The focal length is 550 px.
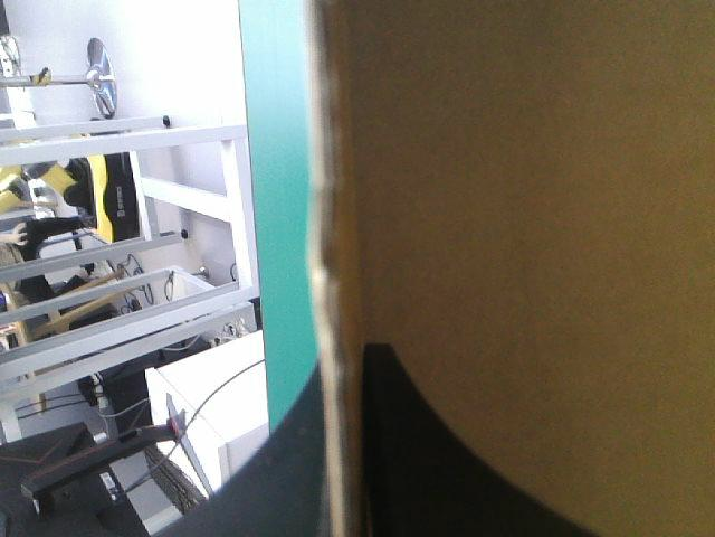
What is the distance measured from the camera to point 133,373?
2022 mm

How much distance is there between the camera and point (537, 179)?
0.16 meters

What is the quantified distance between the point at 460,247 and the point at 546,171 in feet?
0.11

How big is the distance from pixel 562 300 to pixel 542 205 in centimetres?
2.8

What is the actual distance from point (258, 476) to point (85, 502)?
1.44m

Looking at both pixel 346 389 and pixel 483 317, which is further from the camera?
pixel 483 317

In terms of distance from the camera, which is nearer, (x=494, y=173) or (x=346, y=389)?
(x=346, y=389)

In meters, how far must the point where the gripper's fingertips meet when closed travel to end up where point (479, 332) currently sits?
0.05

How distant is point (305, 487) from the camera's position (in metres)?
0.07

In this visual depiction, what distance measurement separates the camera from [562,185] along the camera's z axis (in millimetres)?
158

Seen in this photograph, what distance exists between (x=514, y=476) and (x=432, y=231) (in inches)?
3.10

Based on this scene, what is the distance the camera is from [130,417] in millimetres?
1942

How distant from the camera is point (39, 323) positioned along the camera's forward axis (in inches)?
104.37

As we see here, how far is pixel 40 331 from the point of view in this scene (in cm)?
265.6

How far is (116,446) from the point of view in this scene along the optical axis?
52.21 inches

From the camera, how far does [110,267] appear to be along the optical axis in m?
2.97

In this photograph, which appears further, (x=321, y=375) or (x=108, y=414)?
(x=108, y=414)

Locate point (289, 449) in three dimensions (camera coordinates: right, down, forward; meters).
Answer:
(-0.009, 0.029, 0.078)

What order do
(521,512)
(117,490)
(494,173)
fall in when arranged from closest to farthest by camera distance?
1. (521,512)
2. (494,173)
3. (117,490)

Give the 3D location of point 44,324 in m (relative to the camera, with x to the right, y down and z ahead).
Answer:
(-1.476, 0.402, 2.667)

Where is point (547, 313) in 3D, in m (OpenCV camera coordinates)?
(0.057, 0.021, 0.161)

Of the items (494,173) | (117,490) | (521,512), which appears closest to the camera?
(521,512)

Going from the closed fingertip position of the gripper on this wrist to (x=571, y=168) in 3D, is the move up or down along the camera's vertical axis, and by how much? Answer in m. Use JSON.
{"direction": "up", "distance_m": 0.052}

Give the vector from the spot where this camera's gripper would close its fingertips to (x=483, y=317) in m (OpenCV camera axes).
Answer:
(0.036, -0.009, 0.040)

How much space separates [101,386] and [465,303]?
6.723 ft

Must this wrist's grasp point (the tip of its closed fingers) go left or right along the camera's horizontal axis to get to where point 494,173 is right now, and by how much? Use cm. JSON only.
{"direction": "right", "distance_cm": 3.8}

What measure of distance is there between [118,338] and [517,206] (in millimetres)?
1581
